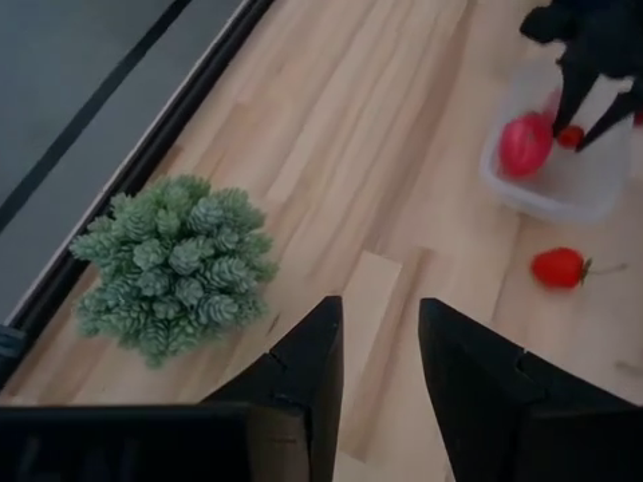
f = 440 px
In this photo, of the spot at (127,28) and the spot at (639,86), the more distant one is the spot at (127,28).
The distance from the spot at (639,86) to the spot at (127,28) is 212.1cm.
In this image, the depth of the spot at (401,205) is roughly 44.6cm.
